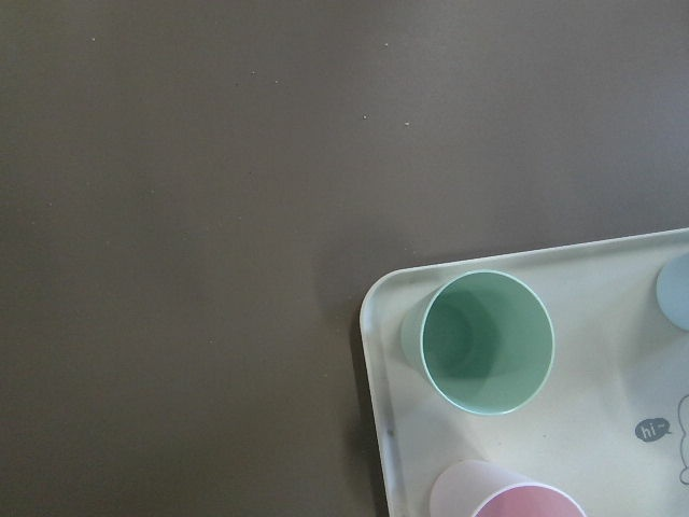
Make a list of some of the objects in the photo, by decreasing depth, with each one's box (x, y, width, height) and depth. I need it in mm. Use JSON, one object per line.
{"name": "white tray", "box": [361, 228, 328, 289], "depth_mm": 360}
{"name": "green cup", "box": [402, 270, 152, 145], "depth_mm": 338}

